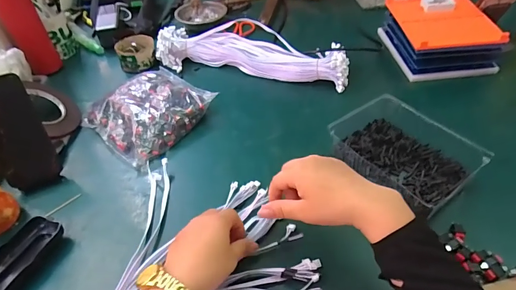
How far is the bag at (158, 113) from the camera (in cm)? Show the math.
Endpoints: (81, 124), (218, 93)
True span ≈ 25.1 cm
Apparent span = √((218 − 81)² + (124 − 93)²) = 140 px
Focal length ≈ 350 px
Depth = focal length × true span ÷ apparent span = 350 × 25.1 ÷ 140 = 62.8 cm
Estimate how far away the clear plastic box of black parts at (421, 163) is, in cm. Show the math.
Endpoints: (348, 112), (461, 189)
True span ≈ 19.9 cm
Apparent span = √((461 − 348)² + (189 − 112)²) = 137 px
Depth = focal length × true span ÷ apparent span = 350 × 19.9 ÷ 137 = 50.8 cm
